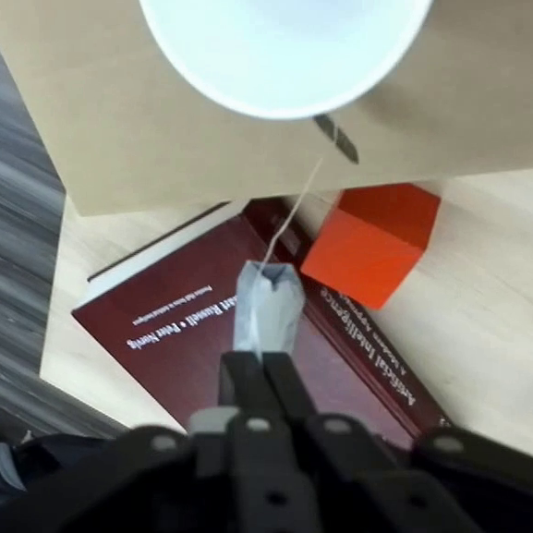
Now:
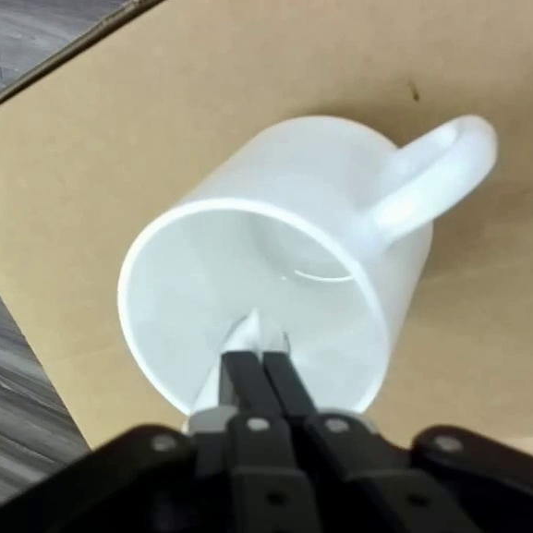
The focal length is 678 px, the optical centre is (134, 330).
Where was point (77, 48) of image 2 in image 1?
out of view
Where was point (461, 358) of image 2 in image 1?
[468, 78]
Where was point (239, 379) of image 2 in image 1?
on the gripper
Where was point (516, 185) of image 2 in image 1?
out of view
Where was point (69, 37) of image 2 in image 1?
out of view
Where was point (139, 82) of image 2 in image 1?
out of view
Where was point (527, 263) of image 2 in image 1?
out of view
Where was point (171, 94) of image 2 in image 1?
out of view
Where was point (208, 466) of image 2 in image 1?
on the gripper
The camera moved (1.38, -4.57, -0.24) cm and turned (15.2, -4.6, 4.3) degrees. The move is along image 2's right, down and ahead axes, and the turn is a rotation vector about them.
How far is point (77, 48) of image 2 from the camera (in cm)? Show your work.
Match in image 1: out of view, so can't triangulate
Estimated depth ≈ 27.1 cm
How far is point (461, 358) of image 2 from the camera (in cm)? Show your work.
Match in image 1: (468, 78)
Lens distortion: small
Without the rotation = (468, 78) rotated by (-15.2, 4.6, -4.3) degrees = (501, 237)
Disparity in y = 237 − 358 = -121 px
Pixels from centre = 237 − 330 = -93 px
Depth = (focal length × move down − pixels from centre × move ahead) ÷ disparity = (678 × (-4.57) − (-93) × (-0.24)) ÷ (-121) = (-3098.46 − 22.32) ÷ (-121) = -3120.78 ÷ (-121) = 25.8 cm
